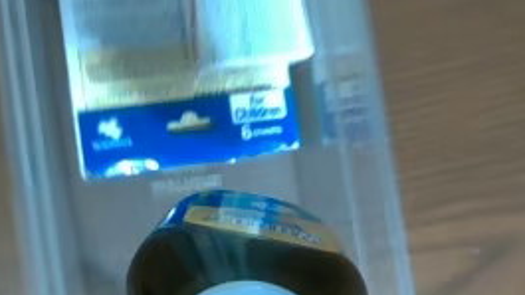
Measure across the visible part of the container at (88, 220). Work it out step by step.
True span ≈ 18.9 cm
Edges: (1, 90), (371, 45)
Apparent span = sqrt((371 - 1)^2 + (90 - 45)^2) = 373 px
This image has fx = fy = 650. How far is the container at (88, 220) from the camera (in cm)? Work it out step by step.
Depth = focal length * true span / apparent span = 650 * 18.9 / 373 = 32.9 cm
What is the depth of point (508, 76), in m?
0.354
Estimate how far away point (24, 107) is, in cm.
30.9
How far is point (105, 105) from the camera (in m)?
0.282
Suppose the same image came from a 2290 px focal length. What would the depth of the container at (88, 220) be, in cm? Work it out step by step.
Depth = focal length * true span / apparent span = 2290 * 18.9 / 373 = 116.0 cm
